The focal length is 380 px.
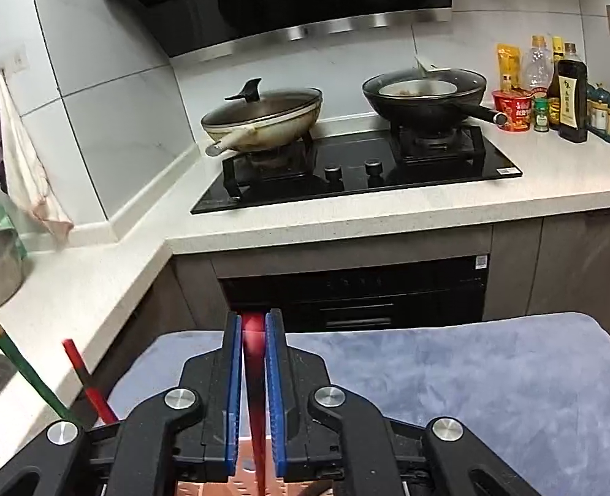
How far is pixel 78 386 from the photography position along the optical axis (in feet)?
1.548

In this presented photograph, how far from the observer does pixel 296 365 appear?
3.74 inches

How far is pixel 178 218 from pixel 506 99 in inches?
38.05

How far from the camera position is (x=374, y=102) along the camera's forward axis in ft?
2.866

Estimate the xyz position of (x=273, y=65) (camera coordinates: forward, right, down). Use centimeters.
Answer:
(111.2, -8.7, -58.2)

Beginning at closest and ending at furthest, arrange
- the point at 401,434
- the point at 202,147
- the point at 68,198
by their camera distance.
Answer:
the point at 401,434 → the point at 68,198 → the point at 202,147

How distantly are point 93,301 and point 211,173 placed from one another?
59.7 centimetres

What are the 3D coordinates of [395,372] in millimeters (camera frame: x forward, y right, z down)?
(449, 115, 155)

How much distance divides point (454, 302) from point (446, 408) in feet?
1.527

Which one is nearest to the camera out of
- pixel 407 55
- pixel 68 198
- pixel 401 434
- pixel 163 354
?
pixel 401 434

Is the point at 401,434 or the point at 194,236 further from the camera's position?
the point at 194,236

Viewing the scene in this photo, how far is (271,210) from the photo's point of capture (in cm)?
80.6

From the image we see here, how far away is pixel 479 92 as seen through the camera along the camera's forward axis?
777mm

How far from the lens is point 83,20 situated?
2.222 ft

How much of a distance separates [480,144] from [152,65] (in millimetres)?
961

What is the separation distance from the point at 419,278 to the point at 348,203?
219 millimetres

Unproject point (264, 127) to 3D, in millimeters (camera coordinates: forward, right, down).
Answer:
(837, -89, -276)

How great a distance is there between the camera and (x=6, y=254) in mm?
639

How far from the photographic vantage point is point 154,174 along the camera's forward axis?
99.9cm

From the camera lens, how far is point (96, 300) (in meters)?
0.612

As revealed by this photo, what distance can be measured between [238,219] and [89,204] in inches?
13.86

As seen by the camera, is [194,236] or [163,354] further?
[194,236]

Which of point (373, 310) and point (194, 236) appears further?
point (373, 310)
